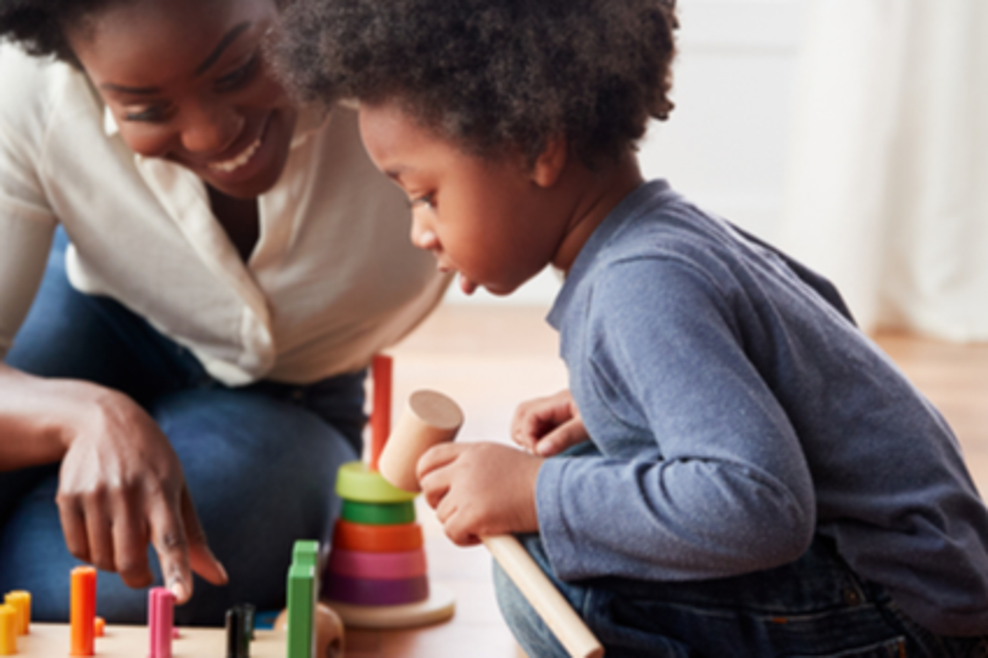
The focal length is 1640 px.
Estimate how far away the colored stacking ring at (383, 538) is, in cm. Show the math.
Edges: (333, 534), (423, 539)
Real span ≈ 7.4 cm
Apparent span = √((423 - 333)² + (539 - 534)²) = 90 px
Depth = focal length · real span / apparent span = 1640 · 7.4 / 90 = 134.8 cm
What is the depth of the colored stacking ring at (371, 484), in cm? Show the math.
Edges: (336, 477), (416, 494)
Real span ≈ 6.7 cm
Apparent span = √((416 - 336)² + (494 - 477)²) = 82 px
Depth = focal length · real span / apparent span = 1640 · 6.7 / 82 = 134.0 cm
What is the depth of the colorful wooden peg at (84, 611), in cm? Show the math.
Edges: (83, 566), (83, 657)
Real span ≈ 5.2 cm
Apparent span = 657 - 566 = 91 px
Depth = focal length · real span / apparent span = 1640 · 5.2 / 91 = 93.7 cm
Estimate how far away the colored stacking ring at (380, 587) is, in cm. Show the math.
Edges: (321, 588), (428, 593)
Real span ≈ 8.9 cm
Apparent span = √((428 - 321)² + (593 - 588)²) = 107 px
Depth = focal length · real span / apparent span = 1640 · 8.9 / 107 = 136.4 cm
